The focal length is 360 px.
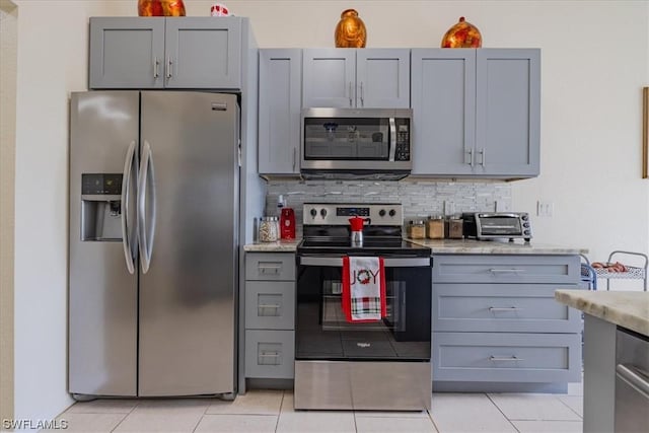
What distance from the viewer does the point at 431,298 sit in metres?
1.95

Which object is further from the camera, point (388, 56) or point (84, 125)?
point (388, 56)

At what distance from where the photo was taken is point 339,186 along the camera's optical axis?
2730 mm

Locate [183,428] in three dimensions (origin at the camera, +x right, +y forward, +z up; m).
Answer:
(-0.70, 1.77, -1.05)

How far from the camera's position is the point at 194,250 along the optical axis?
6.40 feet

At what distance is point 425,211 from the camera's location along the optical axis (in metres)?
2.75

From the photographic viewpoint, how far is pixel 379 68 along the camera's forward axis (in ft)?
7.79

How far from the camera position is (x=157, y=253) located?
1.92 meters

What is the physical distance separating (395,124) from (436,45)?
0.97 meters

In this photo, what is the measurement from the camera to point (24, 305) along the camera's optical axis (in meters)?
1.64

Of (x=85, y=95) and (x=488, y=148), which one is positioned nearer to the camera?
(x=85, y=95)

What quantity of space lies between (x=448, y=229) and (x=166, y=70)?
2.14 metres

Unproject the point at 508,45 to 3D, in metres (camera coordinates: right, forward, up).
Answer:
(1.43, 2.77, 1.33)

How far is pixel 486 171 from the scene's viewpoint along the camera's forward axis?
7.85 feet

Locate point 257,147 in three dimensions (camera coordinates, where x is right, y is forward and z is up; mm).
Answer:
(-452, 2387, 462)

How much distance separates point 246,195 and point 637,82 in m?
3.09

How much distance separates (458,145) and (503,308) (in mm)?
1071

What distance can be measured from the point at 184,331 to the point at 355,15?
2291mm

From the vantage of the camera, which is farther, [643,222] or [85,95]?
[643,222]

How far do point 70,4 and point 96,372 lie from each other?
6.56 ft

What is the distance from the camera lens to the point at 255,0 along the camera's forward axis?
275 cm
